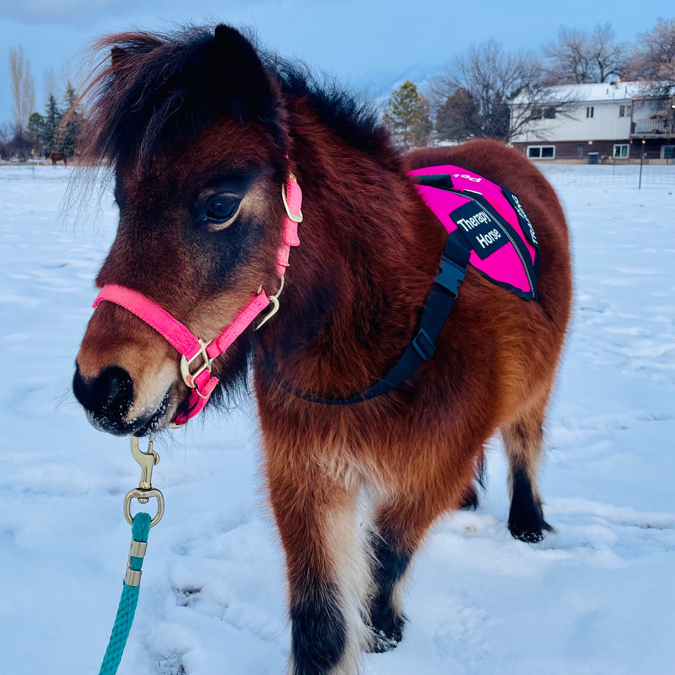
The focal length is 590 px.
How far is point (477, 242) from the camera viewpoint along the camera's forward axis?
201 cm

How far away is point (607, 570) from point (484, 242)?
1.48 meters

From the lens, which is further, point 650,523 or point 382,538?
point 650,523

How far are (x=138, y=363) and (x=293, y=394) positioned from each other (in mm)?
510

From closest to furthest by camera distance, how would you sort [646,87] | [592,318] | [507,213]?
[507,213]
[592,318]
[646,87]

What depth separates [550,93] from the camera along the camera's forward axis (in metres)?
40.5

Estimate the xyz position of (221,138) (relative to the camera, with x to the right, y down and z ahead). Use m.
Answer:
(-0.27, -0.47, 1.38)

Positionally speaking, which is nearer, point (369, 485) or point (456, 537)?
point (369, 485)

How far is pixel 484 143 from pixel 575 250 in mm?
6187

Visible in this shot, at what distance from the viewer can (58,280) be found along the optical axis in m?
6.80

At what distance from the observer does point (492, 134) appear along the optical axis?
125ft

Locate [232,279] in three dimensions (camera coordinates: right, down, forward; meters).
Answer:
(-0.25, -0.14, 1.40)

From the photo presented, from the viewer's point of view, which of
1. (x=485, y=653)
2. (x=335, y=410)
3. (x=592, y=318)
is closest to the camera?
(x=335, y=410)

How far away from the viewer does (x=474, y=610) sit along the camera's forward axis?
2.26 meters

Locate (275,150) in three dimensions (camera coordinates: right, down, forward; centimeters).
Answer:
(-15, -46, 144)

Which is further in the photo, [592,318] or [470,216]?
[592,318]

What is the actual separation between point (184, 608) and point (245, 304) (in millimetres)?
1359

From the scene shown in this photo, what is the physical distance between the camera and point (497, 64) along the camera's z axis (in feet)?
130

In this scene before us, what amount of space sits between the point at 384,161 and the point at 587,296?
526 centimetres

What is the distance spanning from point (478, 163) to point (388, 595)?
2205 millimetres

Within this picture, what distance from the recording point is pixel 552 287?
8.29 feet

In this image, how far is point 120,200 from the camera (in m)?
1.47

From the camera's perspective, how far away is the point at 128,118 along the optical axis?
141cm
